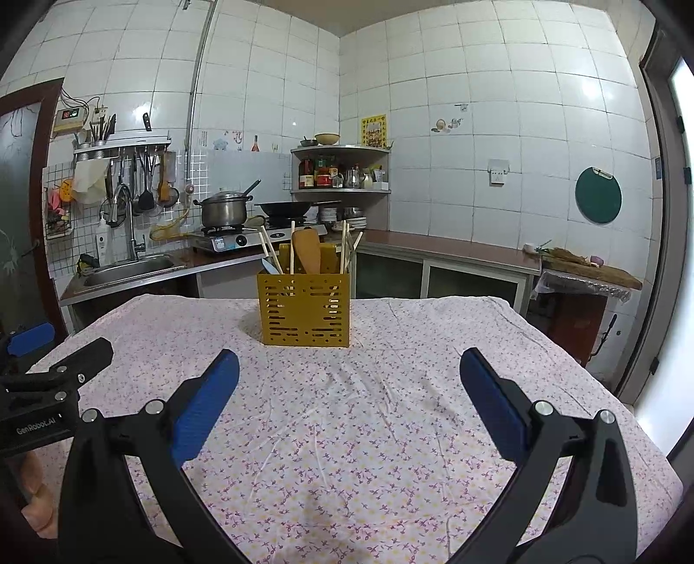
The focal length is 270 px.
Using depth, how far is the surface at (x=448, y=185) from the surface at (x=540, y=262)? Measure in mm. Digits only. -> 860
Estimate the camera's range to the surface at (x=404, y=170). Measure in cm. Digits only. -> 185.7
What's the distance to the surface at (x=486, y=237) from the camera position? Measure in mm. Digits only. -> 1572
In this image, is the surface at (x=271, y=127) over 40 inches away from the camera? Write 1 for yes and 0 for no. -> 1
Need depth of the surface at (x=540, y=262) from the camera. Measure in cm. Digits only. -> 105.9
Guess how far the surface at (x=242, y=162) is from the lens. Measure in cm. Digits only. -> 157.8
